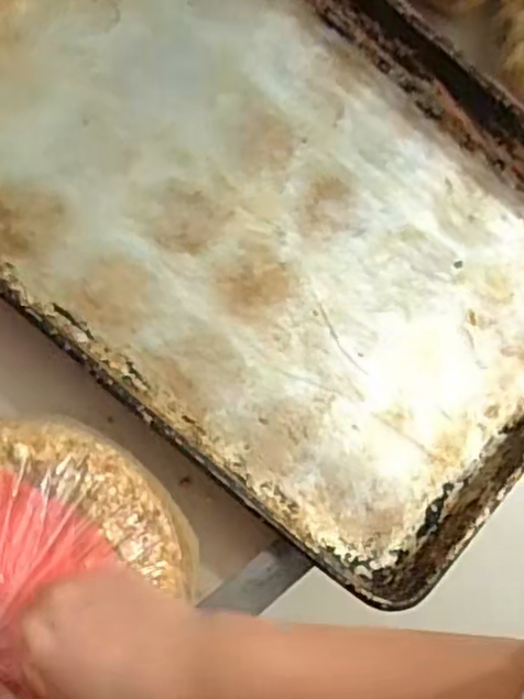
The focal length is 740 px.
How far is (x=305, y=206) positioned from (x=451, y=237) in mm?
131

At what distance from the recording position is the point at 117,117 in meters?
0.669

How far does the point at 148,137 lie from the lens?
66.8 centimetres

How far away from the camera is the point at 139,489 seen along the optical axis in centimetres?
47.3

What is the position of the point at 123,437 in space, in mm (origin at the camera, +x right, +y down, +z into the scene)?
(-111, 73, 591)

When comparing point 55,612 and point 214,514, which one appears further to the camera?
point 214,514

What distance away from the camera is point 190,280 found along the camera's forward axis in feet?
2.067

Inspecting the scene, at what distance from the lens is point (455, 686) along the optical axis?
33.1 centimetres

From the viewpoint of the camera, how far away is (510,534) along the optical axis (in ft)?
4.697

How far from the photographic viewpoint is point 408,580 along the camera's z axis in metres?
0.561

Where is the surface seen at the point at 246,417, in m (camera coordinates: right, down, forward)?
(-0.013, 0.059, 0.603)

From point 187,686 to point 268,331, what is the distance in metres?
0.346

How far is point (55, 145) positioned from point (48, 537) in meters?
0.353

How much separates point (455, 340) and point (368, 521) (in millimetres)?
177

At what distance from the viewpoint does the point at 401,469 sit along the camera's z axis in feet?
1.992

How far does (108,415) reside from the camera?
59.6 centimetres

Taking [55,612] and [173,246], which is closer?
[55,612]

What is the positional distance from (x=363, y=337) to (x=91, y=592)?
360 millimetres

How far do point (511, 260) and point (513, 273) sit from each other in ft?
0.038

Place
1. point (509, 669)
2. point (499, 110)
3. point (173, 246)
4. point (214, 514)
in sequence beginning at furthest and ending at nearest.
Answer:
point (499, 110) → point (173, 246) → point (214, 514) → point (509, 669)

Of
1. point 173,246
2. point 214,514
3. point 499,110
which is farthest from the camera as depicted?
point 499,110

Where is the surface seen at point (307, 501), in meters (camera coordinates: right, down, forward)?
(0.037, 0.125, 0.589)

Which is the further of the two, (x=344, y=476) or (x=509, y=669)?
(x=344, y=476)
